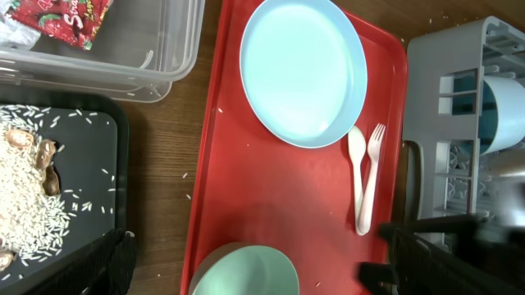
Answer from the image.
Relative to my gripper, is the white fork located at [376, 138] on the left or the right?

right

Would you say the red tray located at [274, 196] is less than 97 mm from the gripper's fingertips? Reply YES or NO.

NO.

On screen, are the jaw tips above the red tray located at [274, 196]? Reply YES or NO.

NO.

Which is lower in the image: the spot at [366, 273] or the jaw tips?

In the image, the spot at [366, 273] appears lower than the jaw tips.

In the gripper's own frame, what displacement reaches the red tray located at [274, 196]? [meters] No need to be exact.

It's 0.01 m right, 0.12 m down and 0.19 m forward.

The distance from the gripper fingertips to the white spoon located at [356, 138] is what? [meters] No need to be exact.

The gap is 0.31 m.

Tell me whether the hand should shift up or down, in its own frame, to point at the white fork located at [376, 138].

Move down.

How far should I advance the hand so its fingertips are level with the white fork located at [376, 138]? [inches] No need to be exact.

Close to 11 in.

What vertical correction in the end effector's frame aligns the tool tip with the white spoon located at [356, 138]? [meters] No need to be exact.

Move 0.08 m down.

